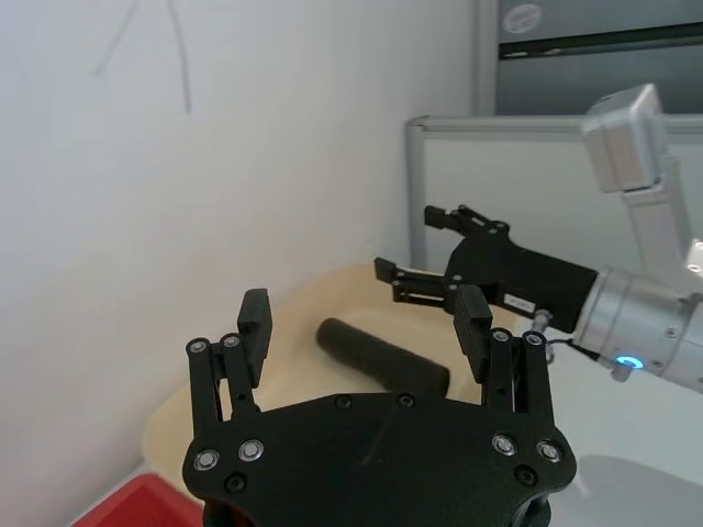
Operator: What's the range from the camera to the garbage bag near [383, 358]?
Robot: approx. 0.483 m
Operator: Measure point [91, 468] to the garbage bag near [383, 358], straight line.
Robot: approx. 0.298 m
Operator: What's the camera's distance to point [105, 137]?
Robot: approx. 0.322 m
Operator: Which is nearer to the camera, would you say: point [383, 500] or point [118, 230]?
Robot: point [383, 500]
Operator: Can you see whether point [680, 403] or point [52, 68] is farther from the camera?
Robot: point [680, 403]
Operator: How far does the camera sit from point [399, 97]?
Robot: approx. 0.649 m
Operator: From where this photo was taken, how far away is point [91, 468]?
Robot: approx. 0.386 m
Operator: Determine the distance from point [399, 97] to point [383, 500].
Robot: approx. 0.639 m
